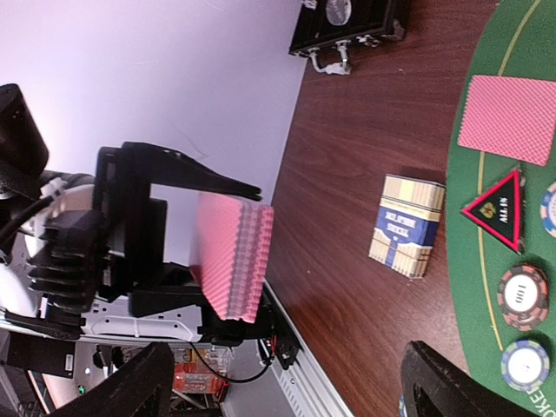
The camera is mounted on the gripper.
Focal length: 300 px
Input: Guess how far the spot at pixel <316, 13> is from the lens. Answer in centimeters. Leave out the unit.
Output: 47.5
Input: Guess how far the spot at pixel <58, 68> is from the lens. Answer in centimeters. Leave out the unit.
Output: 41.7
Input: Guess how far the spot at pixel <166, 55> is from the lens. Answer in centimeters. Leave out the unit.
Output: 49.0
Input: Guess how far the spot at pixel <151, 218> is from the lens. Answer in centimeters. Leave out the unit.
Output: 19.8
Input: Guess how far the spot at pixel <497, 327> is from the lens. Answer in centimeters. Leave out the unit.
Output: 17.6
Input: Guess how far the spot at pixel <221, 17> is from the lens. Answer in centimeters. Leave out the unit.
Output: 49.4
Input: Determine the distance from the spot at pixel <58, 68> to the spot at pixel <497, 327>. Answer in centimeters. Leave out the unit.
Output: 74.8
Input: Looking at this photo, what's the depth of the spot at pixel <158, 201>, in centimeters? Leave out the unit.
Output: 20.4
